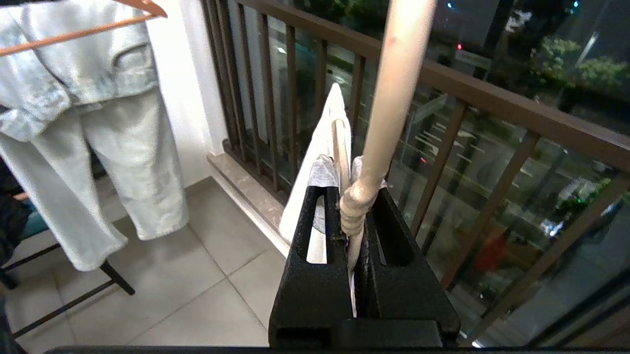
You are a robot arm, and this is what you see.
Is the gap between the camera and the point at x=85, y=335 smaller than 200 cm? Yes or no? yes
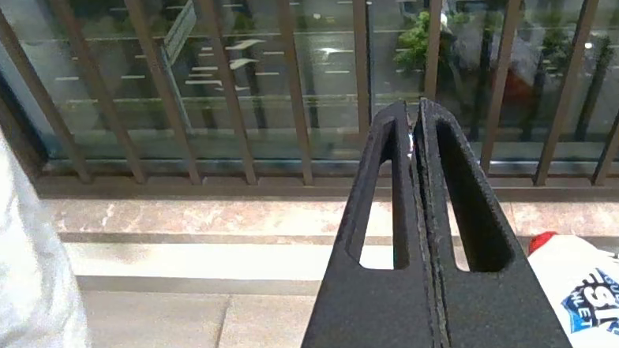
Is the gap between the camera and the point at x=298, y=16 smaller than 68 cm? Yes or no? no
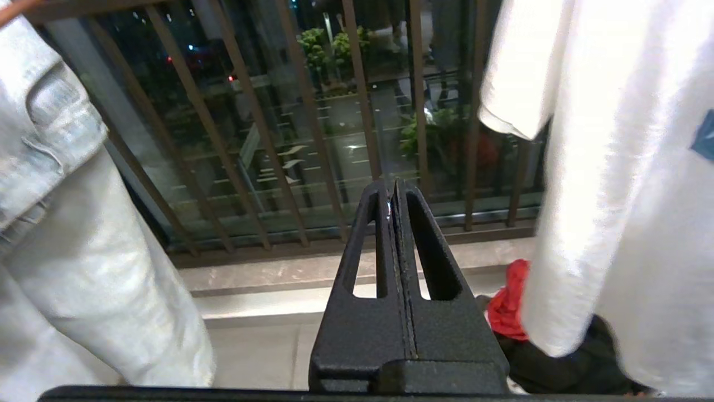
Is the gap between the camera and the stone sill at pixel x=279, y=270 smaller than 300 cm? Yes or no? yes
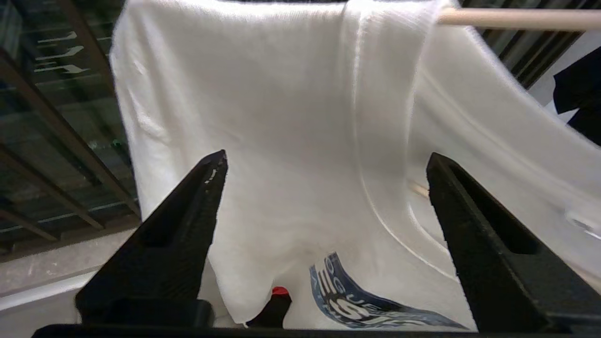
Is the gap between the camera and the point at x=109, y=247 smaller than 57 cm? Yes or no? no
